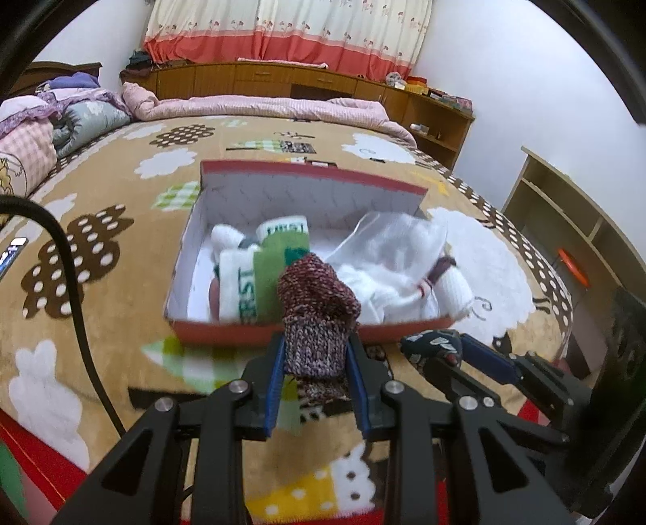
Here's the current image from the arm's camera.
* **the maroon knitted sock roll @ column 317, row 311 depth value (centimetres):** 10.8
* **farther item, the spot at column 305, row 160 vs the red shoebox @ column 252, row 332:** spot at column 305, row 160
* **the spot at column 224, row 323 observed depth (centimetres):** 16.6
